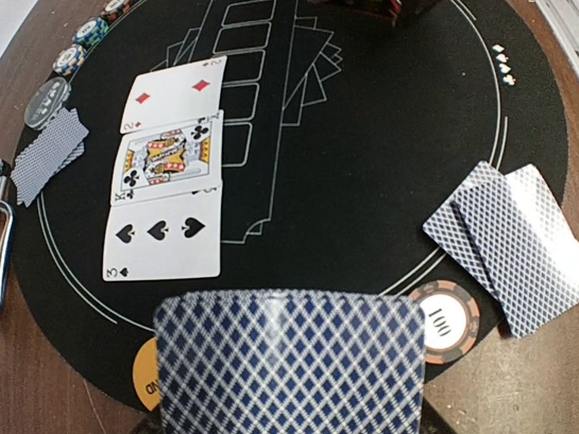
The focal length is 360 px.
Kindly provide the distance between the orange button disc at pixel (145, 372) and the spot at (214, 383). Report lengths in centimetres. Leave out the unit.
14.8

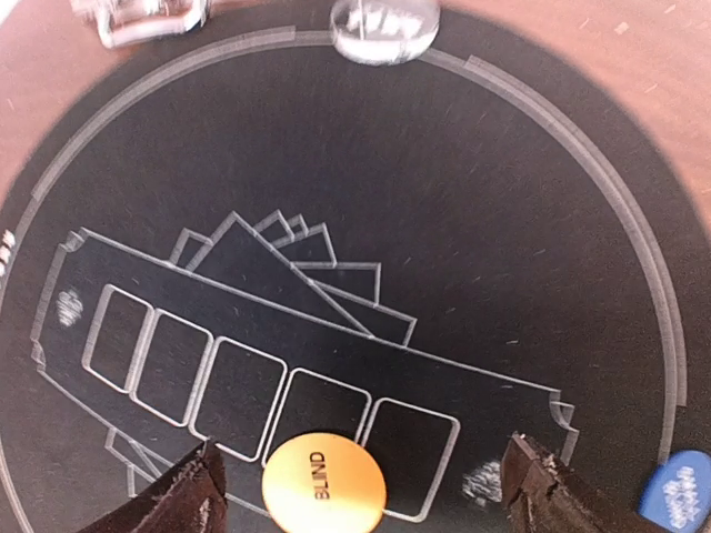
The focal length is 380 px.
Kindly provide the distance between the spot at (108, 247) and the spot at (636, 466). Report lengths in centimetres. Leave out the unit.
27.5

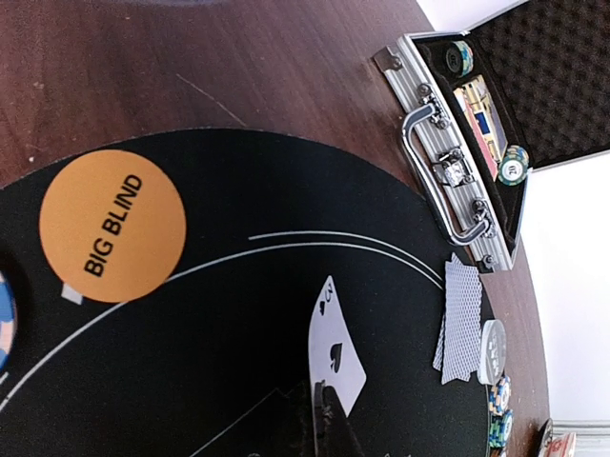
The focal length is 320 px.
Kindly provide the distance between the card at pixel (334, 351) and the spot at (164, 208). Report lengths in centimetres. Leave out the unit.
8.8

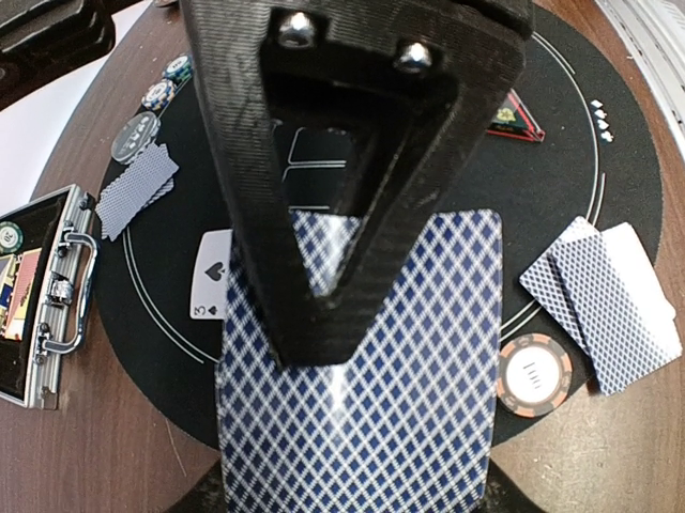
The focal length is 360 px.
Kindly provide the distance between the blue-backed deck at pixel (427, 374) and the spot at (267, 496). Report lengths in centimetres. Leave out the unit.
4.3

